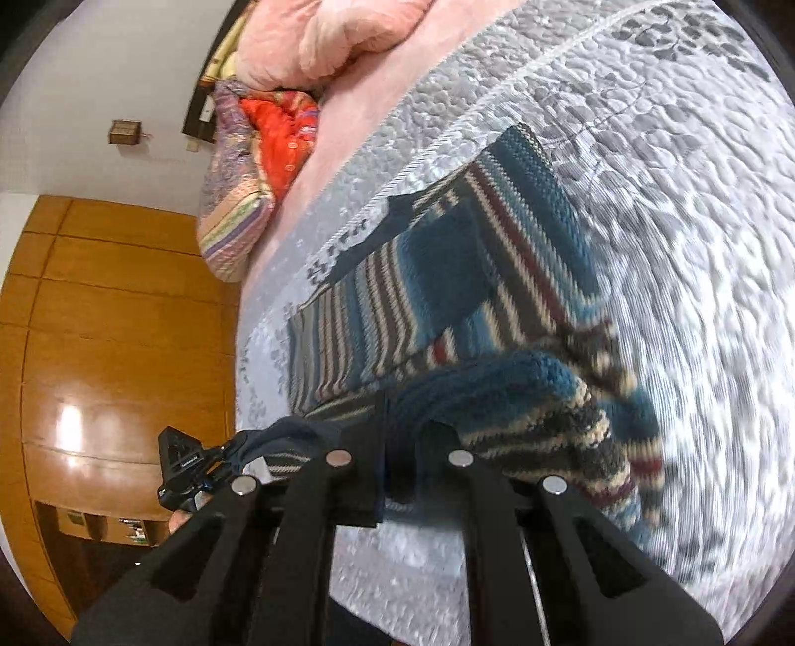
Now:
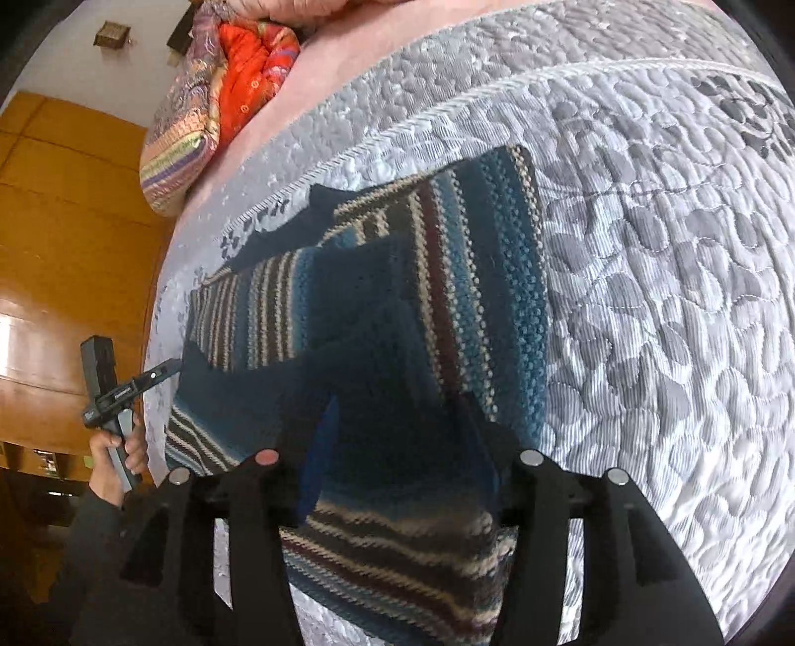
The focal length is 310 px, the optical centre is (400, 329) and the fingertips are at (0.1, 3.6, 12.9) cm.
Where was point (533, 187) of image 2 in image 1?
[538, 146]
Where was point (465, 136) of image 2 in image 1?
[486, 132]
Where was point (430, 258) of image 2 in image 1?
[492, 203]
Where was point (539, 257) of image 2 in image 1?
[557, 182]
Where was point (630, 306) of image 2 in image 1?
[617, 184]
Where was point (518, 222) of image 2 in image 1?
[538, 168]
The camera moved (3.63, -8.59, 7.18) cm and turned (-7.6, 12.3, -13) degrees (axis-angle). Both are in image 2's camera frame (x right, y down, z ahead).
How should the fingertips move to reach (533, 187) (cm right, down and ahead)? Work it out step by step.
In image 1: (538, 146)
Lens distortion: too large to triangulate
Depth ~ 13.4 cm
Right of the camera ~ 6.7 cm
Down from the camera ~ -7.2 cm
Offset = (right, down, depth) - fingertips = (6.7, -7.2, 13.4) - (0.1, 3.6, 12.9) = (6.6, -10.8, 0.5) cm
Between the fingers? no
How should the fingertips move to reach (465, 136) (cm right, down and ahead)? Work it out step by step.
In image 1: (486, 132)
Lens distortion: too large to triangulate
Depth ~ 19.0 cm
Right of the camera ~ 4.7 cm
Down from the camera ~ -14.0 cm
Offset = (right, down, depth) - fingertips = (4.7, -14.0, 19.0) - (0.1, 3.6, 12.9) = (4.6, -17.6, 6.1) cm
Between the fingers? no
